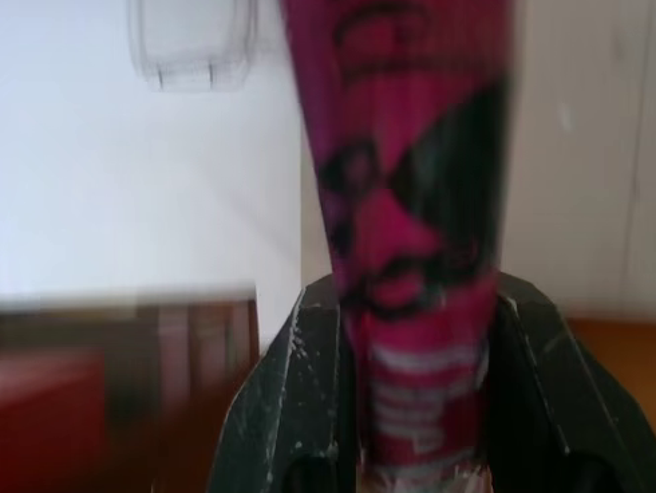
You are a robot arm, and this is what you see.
Taking the spot at (548, 350) as the reference, how far behind it is the spot at (631, 273) in depth in inches? A rough figure will do.

approximately 9 inches

Distance between the spot at (414, 444) and the spot at (653, 161) please
(Unit: inches) A rough figure will do.

approximately 11 inches

By what amount is the spot at (653, 161) deeper than the spot at (414, 444) in inches? A rough figure will do.

approximately 8 inches

What is the distance between the camera and the spot at (486, 365) in inches? A rough figure will do.

approximately 3 inches

So which is further, the spot at (631, 113) or the spot at (343, 330)?

the spot at (631, 113)

How far from the spot at (486, 365) is the spot at (631, 113) in inches? A rough figure will do.

approximately 11 inches

